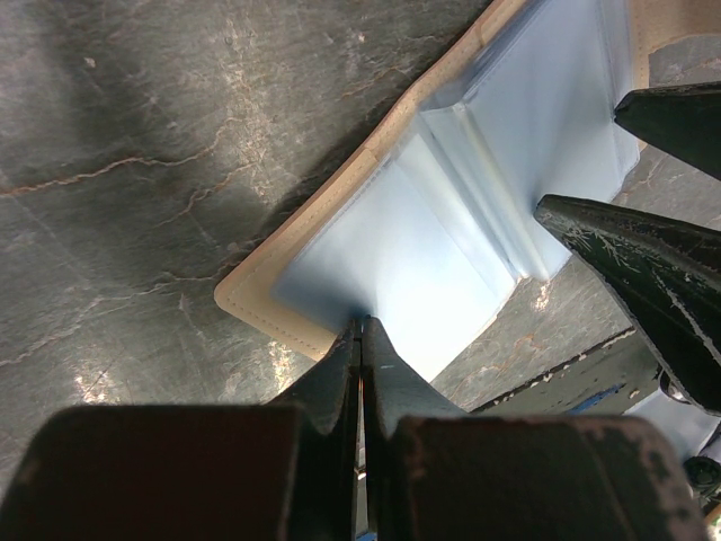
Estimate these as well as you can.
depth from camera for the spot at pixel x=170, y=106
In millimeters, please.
Seen from the camera, the spot at pixel x=170, y=106 lies at a depth of 92 mm.
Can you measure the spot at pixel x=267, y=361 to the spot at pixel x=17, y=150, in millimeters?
Measured in 3D, the distance from the spot at pixel x=267, y=361 to the spot at pixel x=17, y=150 is 86 mm.
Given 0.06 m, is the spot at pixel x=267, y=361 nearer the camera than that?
no
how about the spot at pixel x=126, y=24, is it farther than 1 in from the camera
yes
